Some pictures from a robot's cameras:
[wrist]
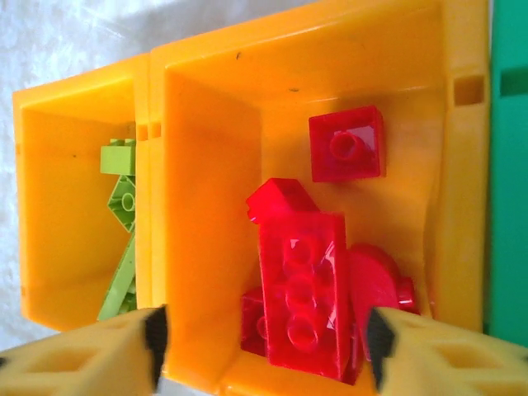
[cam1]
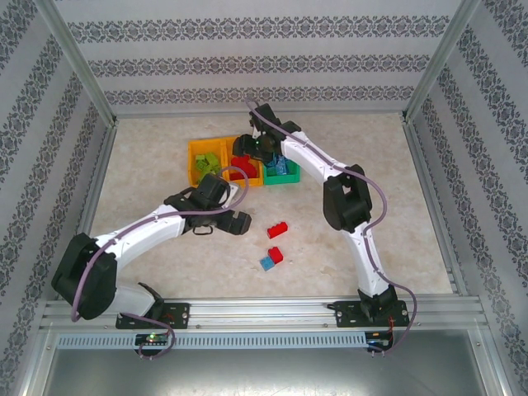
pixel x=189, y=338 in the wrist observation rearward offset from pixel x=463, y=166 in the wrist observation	64 mm
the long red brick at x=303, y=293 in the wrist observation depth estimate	128 mm
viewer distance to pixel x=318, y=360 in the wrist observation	126 mm
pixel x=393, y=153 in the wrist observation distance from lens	162 mm
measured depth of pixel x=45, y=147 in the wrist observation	210 mm
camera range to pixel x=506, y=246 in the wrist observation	80 mm
